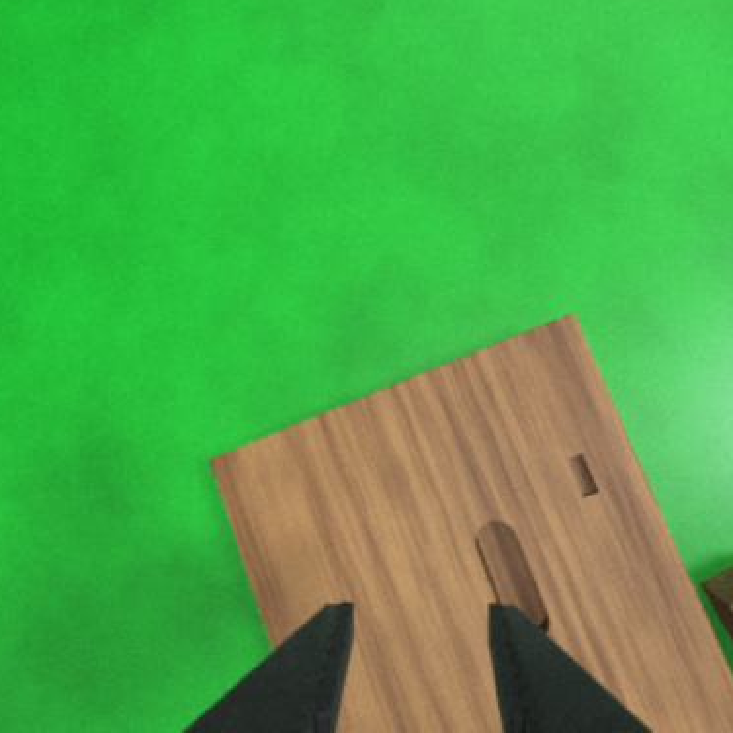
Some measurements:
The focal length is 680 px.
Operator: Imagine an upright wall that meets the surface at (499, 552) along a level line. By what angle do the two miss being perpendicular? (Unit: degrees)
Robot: 0°
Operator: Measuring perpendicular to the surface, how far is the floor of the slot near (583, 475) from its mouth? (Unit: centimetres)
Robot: 0.8 centimeters
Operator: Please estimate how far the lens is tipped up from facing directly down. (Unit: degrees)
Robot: 13°
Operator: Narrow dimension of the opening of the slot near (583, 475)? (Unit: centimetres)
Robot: 0.6 centimeters
